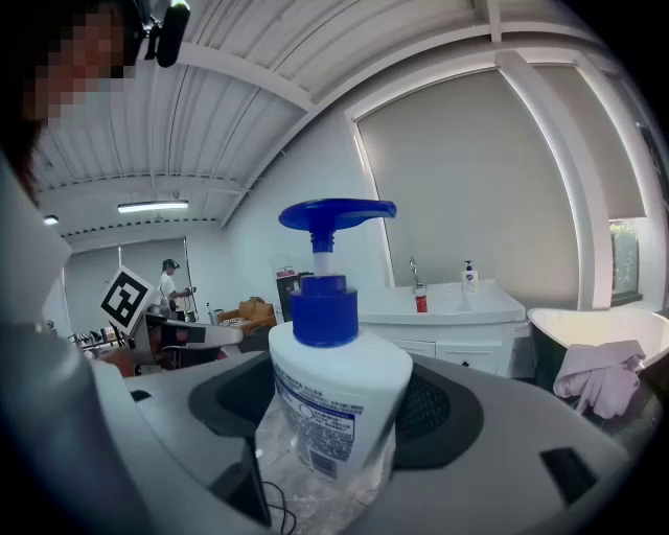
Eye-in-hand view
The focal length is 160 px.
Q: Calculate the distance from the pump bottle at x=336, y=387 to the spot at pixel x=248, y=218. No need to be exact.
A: Straight line: 3229 mm.
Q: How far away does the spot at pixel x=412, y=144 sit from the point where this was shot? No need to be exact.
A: That's 1034 mm.
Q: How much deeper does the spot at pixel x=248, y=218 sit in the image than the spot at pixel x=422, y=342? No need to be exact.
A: By about 2028 mm.
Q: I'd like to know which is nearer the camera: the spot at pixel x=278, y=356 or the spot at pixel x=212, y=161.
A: The spot at pixel x=278, y=356 is the nearer one.
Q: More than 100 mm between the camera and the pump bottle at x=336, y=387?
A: No
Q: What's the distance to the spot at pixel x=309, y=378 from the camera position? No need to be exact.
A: I'd say 64 mm.
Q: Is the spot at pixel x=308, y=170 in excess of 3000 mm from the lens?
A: No
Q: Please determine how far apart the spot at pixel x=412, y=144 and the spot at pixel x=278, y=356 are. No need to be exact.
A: 1607 mm
